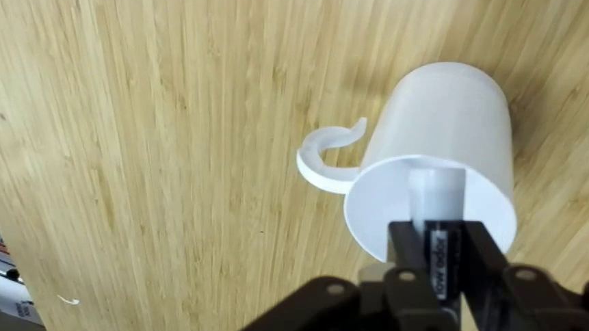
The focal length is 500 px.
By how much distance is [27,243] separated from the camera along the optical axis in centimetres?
51.8

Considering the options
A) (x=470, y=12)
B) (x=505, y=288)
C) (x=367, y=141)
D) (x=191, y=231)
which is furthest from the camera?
(x=191, y=231)

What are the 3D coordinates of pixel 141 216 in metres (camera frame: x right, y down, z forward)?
(-0.123, 0.042, 0.422)

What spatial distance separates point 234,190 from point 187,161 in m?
0.038

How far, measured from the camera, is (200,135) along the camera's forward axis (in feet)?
1.116

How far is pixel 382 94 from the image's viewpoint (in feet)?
0.900

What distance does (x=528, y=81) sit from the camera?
24.1 cm

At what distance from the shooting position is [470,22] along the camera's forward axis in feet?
0.769

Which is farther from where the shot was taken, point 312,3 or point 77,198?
point 77,198

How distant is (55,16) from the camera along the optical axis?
0.318 meters

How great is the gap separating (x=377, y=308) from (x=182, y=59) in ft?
0.742

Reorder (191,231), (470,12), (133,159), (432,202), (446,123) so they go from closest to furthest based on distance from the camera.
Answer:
(432,202) < (446,123) < (470,12) < (133,159) < (191,231)

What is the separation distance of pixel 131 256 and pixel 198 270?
6.7cm

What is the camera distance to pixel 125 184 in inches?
15.82

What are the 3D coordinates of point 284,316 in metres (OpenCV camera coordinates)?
(-0.002, 0.033, 0.108)

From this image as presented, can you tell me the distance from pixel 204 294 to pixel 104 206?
0.120 metres

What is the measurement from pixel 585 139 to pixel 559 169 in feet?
0.074

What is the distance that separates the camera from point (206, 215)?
1.287 ft

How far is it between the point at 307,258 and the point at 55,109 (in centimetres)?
20.7

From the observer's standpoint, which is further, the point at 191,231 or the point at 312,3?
the point at 191,231

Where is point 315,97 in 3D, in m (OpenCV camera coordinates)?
(0.012, -0.039, 0.290)

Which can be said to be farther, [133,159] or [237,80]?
[133,159]

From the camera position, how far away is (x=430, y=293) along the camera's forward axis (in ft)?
0.375
